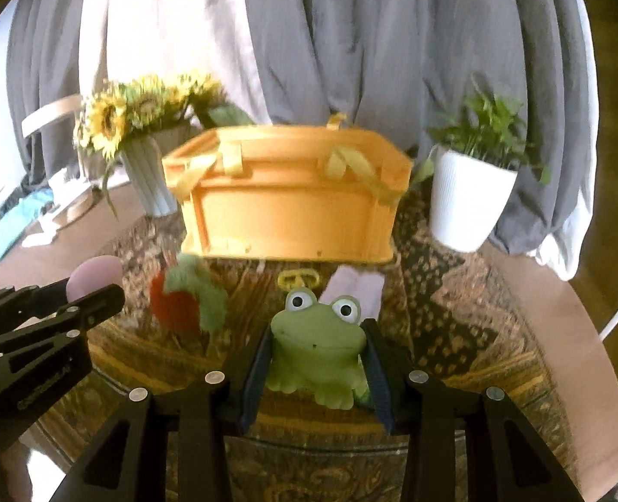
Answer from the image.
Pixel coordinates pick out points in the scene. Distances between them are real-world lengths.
What distance is there between the point at (203,174) and the point at (333,392)? A rough figure will do.
0.25 m
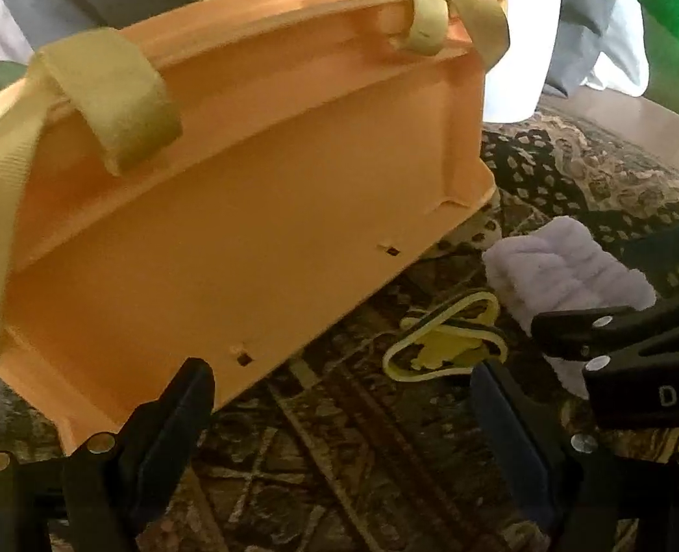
What distance is there between the point at (179,139) and the point at (390,256)? A rough figure will do.
0.13 m
